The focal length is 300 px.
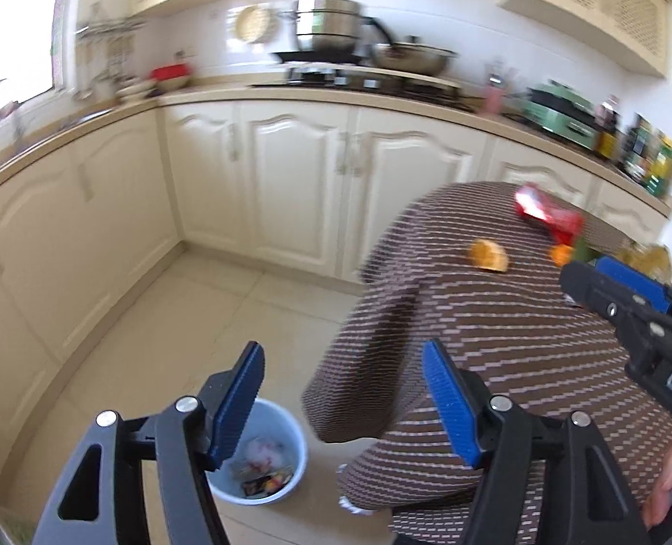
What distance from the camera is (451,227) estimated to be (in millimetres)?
314

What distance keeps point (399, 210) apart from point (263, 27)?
1.126 meters

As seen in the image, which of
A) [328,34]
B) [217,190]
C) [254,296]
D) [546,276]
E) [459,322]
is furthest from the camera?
[254,296]

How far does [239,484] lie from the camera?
58.2 centimetres

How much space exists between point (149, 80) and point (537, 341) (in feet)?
5.871

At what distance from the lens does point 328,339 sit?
1.030m

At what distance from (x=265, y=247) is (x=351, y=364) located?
35.06 inches

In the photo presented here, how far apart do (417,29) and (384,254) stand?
42.42 inches

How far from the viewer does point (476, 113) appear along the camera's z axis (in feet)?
2.354

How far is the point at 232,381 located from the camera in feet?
0.279

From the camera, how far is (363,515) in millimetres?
570

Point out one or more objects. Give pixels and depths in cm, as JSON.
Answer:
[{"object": "brown striped cloth", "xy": [508, 333], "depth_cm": 19.5}, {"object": "light blue bin", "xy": [263, 458], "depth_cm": 64.7}, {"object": "red wrapper", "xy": [549, 214], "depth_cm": 29.1}, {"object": "stove", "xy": [372, 83], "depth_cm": 76.1}, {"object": "orange peel", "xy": [487, 255], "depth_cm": 26.0}, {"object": "green appliance", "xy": [566, 112], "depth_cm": 61.1}]

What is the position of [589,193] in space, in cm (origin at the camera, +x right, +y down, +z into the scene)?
(77.1, -24.0, 63.0)

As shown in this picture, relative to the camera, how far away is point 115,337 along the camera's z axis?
916 millimetres

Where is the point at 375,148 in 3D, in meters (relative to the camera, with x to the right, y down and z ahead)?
(0.114, -0.359, 0.798)

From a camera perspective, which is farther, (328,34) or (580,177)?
(328,34)

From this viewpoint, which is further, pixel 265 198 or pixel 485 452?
pixel 265 198

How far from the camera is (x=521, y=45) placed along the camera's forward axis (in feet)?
2.516
